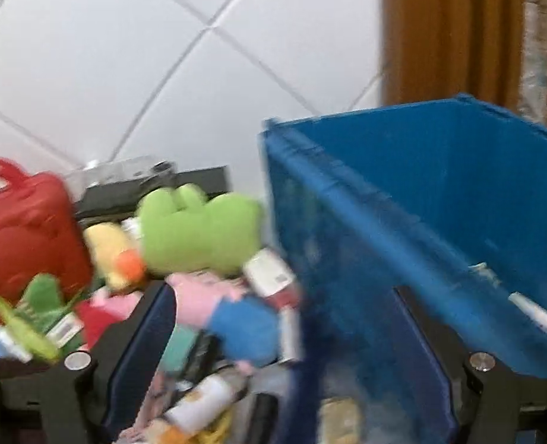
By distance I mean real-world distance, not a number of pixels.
how far is it the point at [335, 66] to the point at [405, 443]
A rough figure will do.

835 mm.

how far is it the point at [467, 321] to the point at [82, 151]
A rough figure will do.

810 mm.

how far is it the point at [51, 240] to the point at [55, 161]
A rough figure will do.

268 mm.

